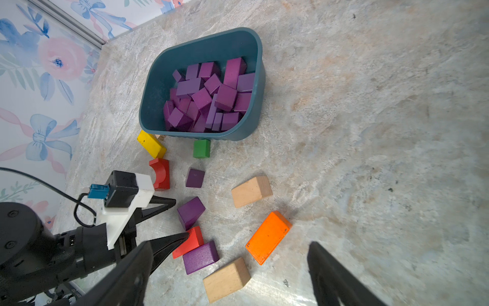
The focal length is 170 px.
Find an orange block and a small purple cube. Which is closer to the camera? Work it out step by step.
Orange block: pixel (269, 237), depth ≈ 23.2 cm
Small purple cube: pixel (194, 178), depth ≈ 32.0 cm
Comparison: 23.2 < 32.0
Answer: orange block
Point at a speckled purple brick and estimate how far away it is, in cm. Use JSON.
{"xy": [200, 257], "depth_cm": 28.8}
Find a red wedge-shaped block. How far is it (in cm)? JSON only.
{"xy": [189, 242], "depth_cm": 30.2}
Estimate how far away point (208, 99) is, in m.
0.317
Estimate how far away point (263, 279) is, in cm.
25.1
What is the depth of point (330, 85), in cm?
25.8
